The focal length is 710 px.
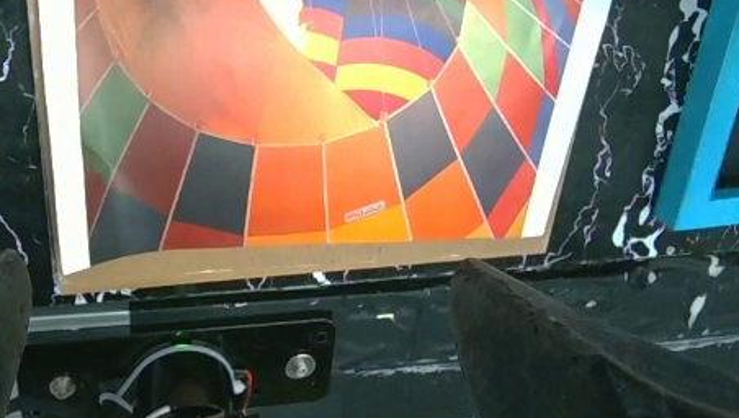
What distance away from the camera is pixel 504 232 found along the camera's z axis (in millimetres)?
461

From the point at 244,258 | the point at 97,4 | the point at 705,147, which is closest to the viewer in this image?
the point at 97,4

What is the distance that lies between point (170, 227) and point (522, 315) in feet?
0.984

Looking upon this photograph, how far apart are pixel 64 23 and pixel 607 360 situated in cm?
29.7

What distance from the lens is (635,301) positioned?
0.541m

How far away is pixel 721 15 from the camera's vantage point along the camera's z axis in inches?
16.85

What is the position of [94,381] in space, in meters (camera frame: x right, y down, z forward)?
(-0.173, 0.109, 0.428)

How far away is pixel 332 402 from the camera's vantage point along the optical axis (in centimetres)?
49.6

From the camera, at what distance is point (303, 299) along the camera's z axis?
0.451m

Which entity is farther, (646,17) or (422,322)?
(422,322)

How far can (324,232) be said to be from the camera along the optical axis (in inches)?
16.51

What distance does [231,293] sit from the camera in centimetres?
43.0

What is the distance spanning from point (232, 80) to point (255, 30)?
0.029m

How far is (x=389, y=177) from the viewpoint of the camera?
0.415 meters

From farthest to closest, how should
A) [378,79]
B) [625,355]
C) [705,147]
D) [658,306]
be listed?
[658,306] > [705,147] > [378,79] > [625,355]

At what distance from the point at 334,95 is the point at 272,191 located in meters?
0.064

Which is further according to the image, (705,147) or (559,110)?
(705,147)

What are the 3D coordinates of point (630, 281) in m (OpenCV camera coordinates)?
(0.177, 0.050, 0.529)

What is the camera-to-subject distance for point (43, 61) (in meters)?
0.316

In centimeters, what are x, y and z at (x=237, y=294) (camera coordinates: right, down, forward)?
(-8.2, 5.3, 43.3)

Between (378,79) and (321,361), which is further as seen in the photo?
(321,361)

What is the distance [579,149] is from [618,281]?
119mm

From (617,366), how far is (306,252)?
0.337 meters
